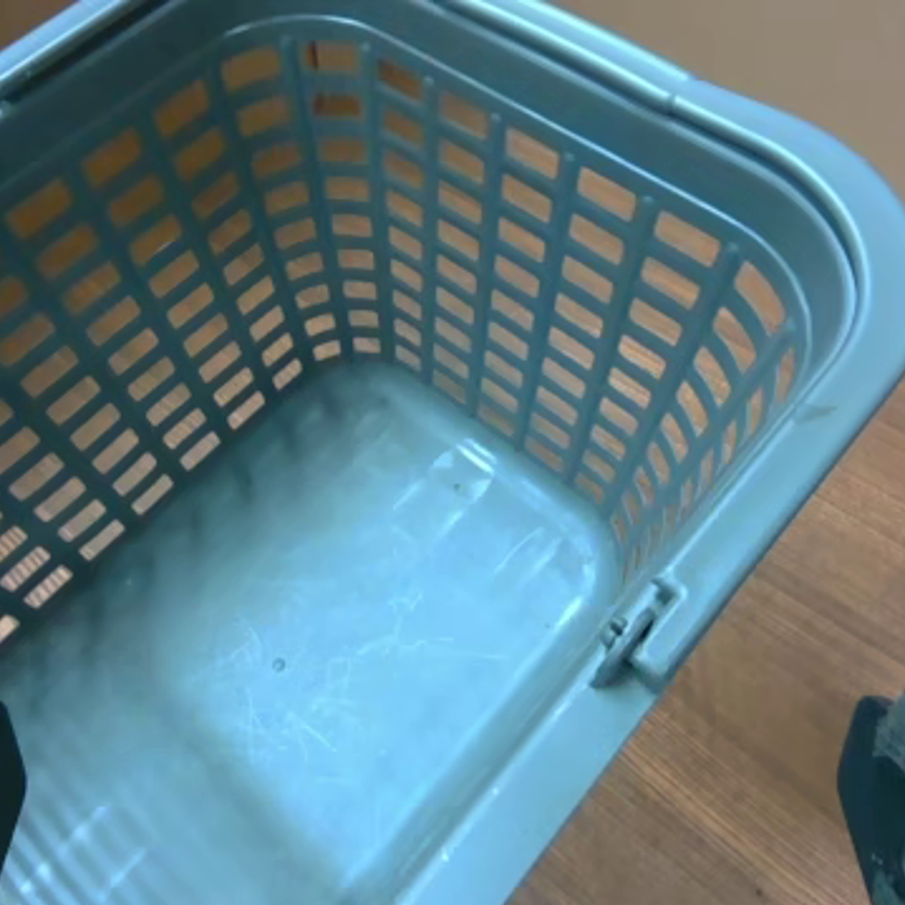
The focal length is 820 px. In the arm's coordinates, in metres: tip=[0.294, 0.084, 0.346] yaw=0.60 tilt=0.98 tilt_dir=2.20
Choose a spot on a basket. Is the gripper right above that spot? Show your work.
Basket: pixel (258, 424)
Spot straight below the gripper: (445, 822)
Offset right in the picture: about -0.120 m
Offset up in the picture: about 0.243 m
Picture right, in the arm's axes = (cos(yaw), sin(yaw)) = (cos(0.60), sin(0.60)) = (0.825, 0.565)
Picture up, in the arm's axes = (-sin(yaw), cos(yaw)) = (-0.565, 0.825)
Move = offset right * picture right + offset up * picture up = -0.120 * (0.825, 0.565) + 0.243 * (-0.565, 0.825) = (-0.236, 0.133) m
New position = tip + move = (0.294, 0.084) + (-0.236, 0.133) = (0.058, 0.217) m
Distance to move = sqrt((-0.236)^2 + 0.133^2) = 0.271 m
Lined up (within 0.02 m)? 0.271 >= 0.02, so no
